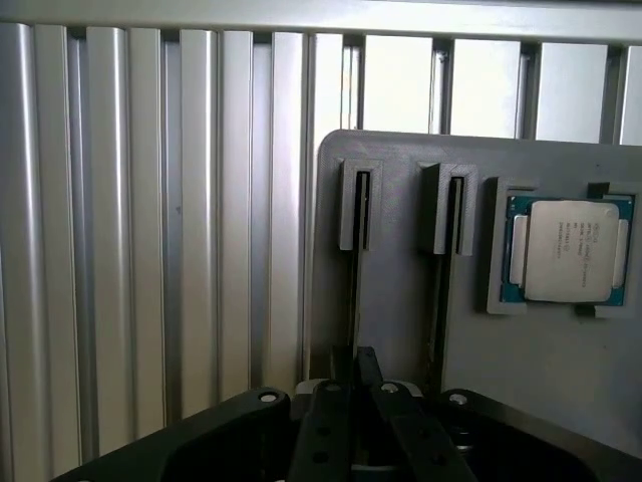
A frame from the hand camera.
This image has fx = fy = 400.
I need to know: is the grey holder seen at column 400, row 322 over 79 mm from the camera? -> yep
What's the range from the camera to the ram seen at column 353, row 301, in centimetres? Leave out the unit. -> 16.6
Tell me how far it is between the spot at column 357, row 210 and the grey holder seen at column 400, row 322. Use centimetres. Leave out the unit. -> 5.7
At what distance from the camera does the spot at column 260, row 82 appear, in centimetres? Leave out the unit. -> 17.6
